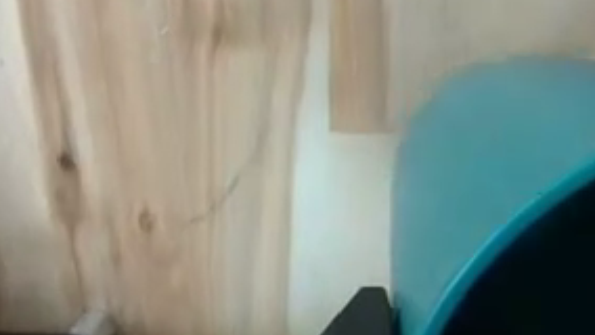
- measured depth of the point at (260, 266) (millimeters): 218
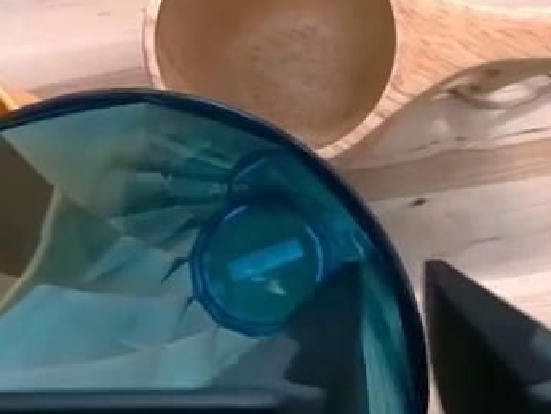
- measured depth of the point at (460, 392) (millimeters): 78
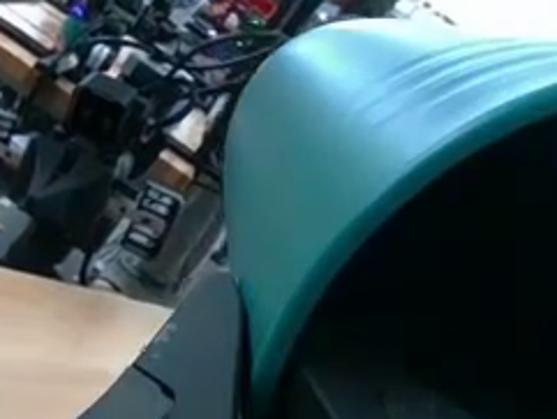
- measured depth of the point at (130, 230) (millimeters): 587
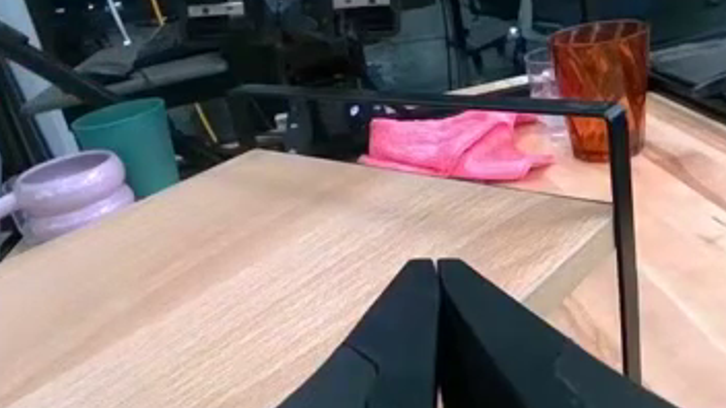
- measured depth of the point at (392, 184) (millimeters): 266
